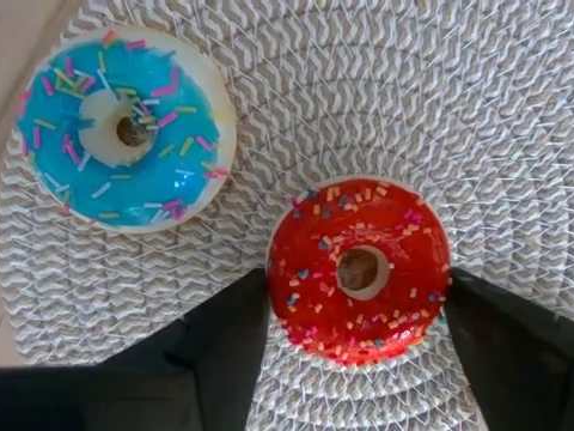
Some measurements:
What's the distance to the surface at (446,119) from the camera position?
About 10.8 centimeters.

What is the distance between the camera and the red donut @ (356,269)?
About 9.9 centimeters.

Report the depth value at the blue donut @ (124,128).
About 9.6 centimeters.

Tell me the distance from the viewpoint to the round woven mat @ (510,133).
About 10.9 centimeters.

